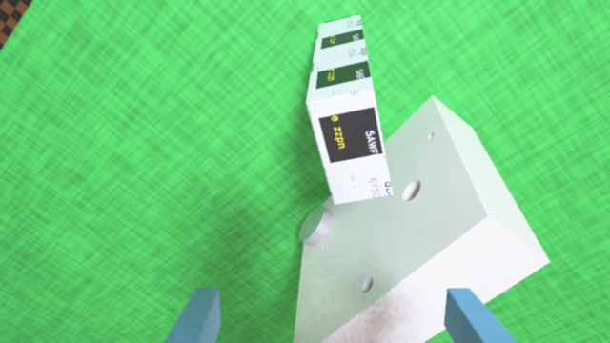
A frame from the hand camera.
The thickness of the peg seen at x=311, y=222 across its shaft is 3.3 centimeters.
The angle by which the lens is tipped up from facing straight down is 33°.
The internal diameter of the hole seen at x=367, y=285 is 1.0 centimeters.
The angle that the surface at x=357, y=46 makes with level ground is 90°.
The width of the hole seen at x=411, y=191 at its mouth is 1.6 centimeters.
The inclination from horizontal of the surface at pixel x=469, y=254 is 0°.
